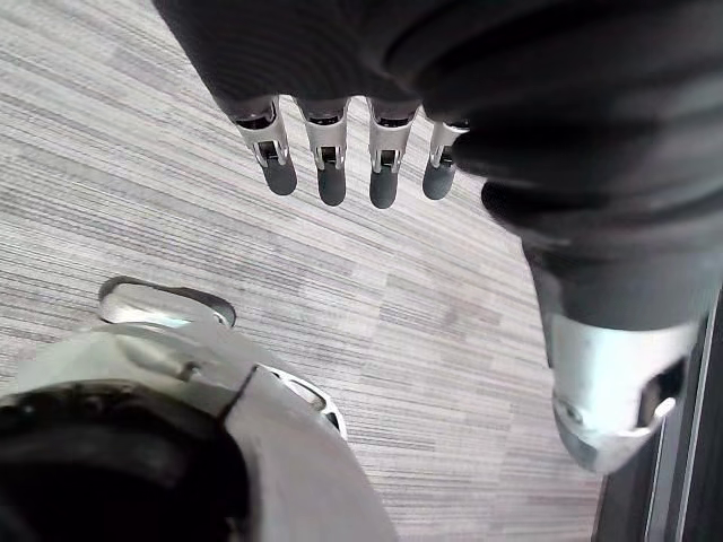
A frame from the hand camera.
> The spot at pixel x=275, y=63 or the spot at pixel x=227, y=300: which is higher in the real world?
spot at pixel x=275, y=63
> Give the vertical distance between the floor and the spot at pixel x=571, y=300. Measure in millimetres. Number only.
548
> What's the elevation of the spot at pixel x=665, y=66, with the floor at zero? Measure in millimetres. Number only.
572
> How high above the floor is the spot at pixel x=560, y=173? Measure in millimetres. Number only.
558
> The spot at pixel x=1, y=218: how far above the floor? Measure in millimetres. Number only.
0
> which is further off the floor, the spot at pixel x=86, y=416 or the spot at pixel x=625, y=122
spot at pixel x=625, y=122
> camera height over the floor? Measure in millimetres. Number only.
592
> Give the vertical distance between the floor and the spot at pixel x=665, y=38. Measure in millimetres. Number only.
573
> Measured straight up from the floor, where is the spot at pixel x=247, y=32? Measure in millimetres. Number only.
523
